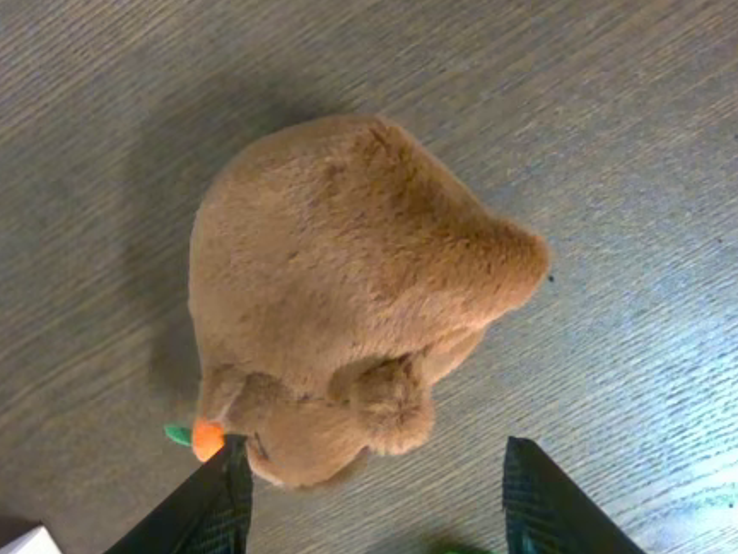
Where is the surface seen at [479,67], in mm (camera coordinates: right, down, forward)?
(41, -77, 204)

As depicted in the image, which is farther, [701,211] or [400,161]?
[701,211]

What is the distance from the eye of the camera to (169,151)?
214 mm

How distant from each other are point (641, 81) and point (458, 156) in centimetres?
7.1

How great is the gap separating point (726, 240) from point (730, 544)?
119 millimetres

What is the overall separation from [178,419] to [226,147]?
0.364 ft

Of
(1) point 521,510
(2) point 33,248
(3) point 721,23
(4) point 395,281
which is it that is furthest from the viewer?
(2) point 33,248

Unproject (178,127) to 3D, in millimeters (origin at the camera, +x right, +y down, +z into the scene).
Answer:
(-74, -58, 212)

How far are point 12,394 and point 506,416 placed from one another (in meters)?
0.203

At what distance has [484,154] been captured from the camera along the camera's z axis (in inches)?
8.14

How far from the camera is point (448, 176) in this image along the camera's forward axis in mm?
146

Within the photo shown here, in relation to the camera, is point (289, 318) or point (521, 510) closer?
point (521, 510)

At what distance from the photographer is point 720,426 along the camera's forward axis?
0.213m

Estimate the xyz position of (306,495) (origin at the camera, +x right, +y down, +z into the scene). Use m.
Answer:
(-0.025, 0.088, 0.225)

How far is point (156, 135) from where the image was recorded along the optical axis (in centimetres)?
21.3

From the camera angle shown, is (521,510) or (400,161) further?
(400,161)

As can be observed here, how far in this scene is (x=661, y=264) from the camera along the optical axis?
0.207 meters

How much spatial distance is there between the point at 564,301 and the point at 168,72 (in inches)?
6.90

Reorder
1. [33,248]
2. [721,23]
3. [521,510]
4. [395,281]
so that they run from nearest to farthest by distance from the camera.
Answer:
[521,510]
[395,281]
[721,23]
[33,248]

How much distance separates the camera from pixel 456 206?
13.8 centimetres

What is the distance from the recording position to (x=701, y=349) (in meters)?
0.210

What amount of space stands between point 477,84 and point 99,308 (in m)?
0.172

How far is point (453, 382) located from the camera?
21.7 cm
